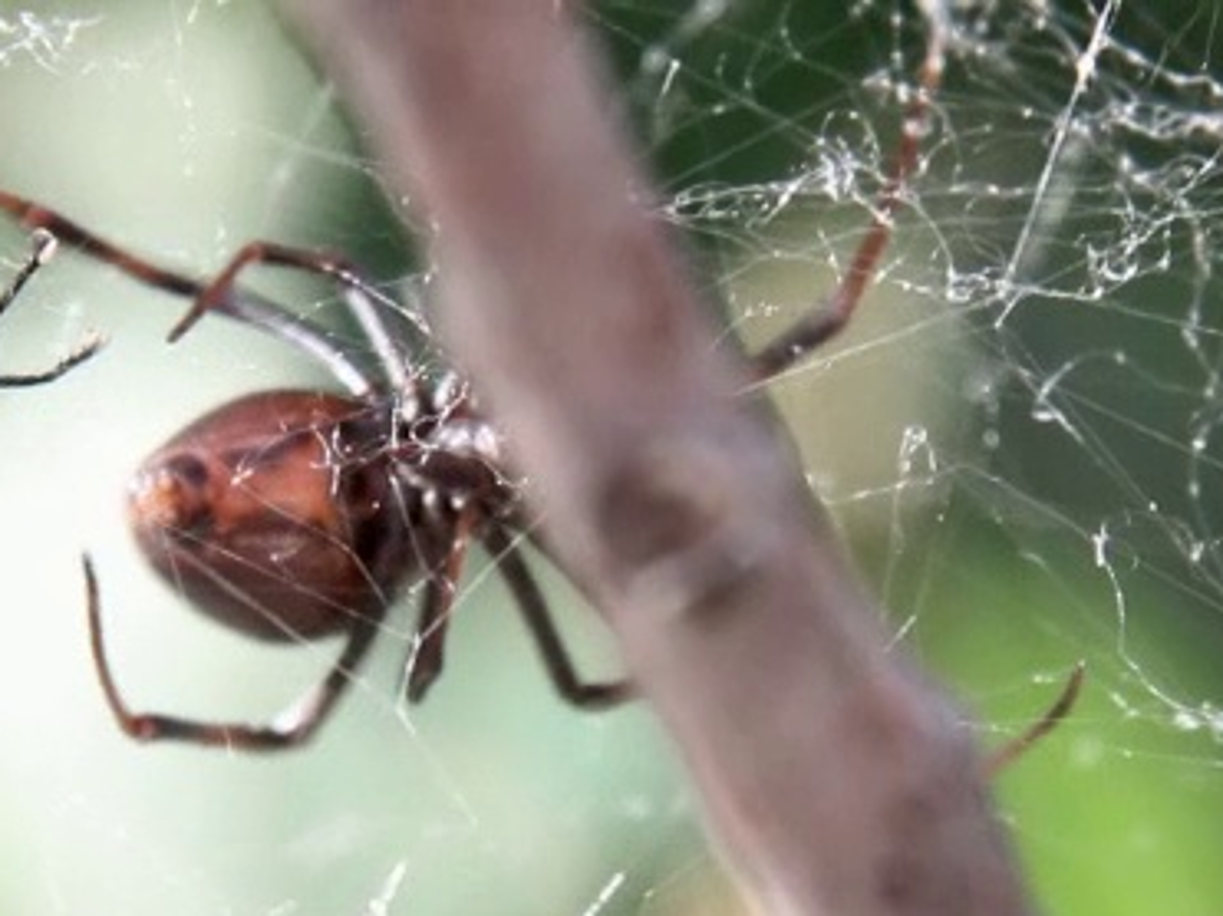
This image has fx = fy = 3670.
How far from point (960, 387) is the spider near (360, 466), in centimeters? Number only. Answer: 1.6
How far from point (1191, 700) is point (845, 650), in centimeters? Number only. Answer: 4.4
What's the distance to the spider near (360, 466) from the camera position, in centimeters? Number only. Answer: 9.4
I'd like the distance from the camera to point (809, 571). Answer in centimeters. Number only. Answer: 4.9
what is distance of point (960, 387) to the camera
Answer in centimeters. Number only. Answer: 9.7
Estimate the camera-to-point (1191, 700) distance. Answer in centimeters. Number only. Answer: 9.1
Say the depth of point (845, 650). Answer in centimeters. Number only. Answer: 4.9
